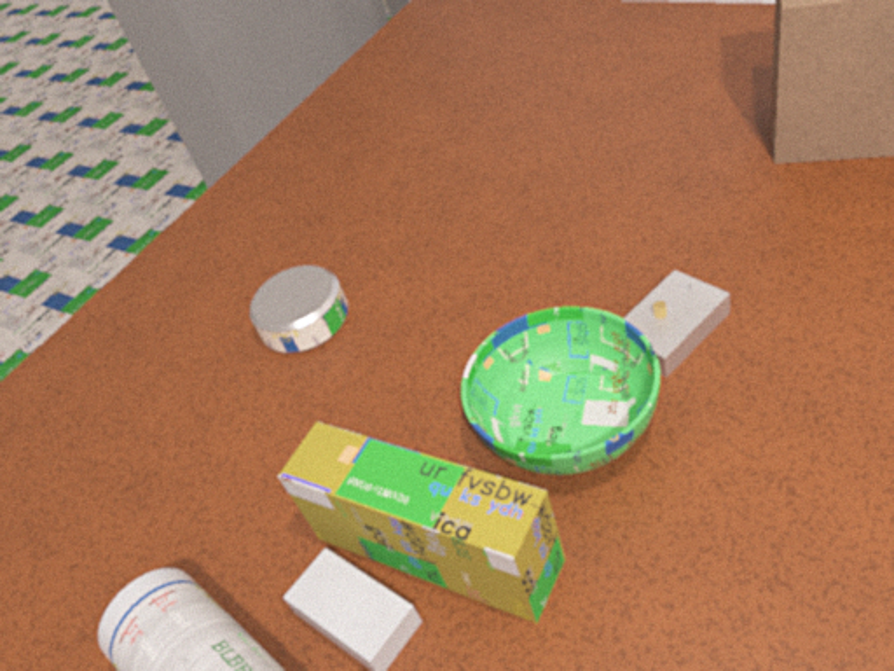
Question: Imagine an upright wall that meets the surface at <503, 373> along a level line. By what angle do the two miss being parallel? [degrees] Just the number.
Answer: 31

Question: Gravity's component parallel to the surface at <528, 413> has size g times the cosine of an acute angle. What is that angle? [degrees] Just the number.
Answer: 90

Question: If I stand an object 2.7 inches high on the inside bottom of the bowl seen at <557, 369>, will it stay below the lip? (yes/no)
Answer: no

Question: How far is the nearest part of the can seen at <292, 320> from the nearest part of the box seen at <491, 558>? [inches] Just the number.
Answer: 6.3

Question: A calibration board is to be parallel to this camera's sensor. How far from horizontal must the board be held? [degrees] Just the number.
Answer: 46

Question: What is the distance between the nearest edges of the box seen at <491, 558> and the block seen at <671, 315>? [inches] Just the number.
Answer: 6.5

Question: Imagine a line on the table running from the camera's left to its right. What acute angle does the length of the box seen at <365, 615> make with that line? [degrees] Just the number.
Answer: 38

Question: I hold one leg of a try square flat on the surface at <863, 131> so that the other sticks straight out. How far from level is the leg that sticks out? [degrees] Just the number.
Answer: 0

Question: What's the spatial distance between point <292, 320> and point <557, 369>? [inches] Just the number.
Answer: 9.3

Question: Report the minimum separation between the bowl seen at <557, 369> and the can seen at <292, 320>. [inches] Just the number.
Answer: 6.7

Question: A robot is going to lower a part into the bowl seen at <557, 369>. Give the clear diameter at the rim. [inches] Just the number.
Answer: 5.2

